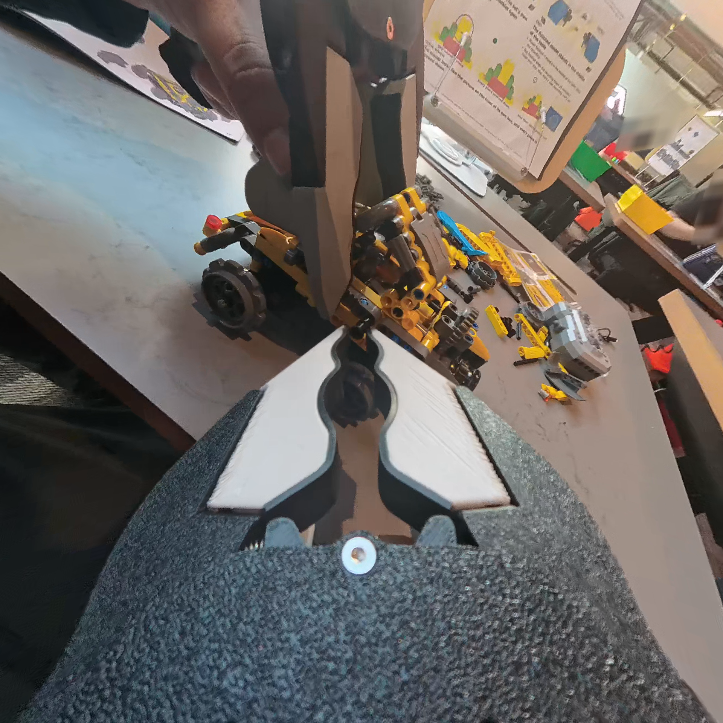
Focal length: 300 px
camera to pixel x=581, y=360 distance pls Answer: Approximately 0.331 m.
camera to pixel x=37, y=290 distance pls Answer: Approximately 0.139 m.
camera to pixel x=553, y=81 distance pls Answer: Approximately 0.477 m.
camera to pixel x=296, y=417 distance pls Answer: Approximately 0.085 m.
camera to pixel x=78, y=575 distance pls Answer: Approximately 0.173 m.
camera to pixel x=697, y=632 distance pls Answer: Approximately 0.226 m.
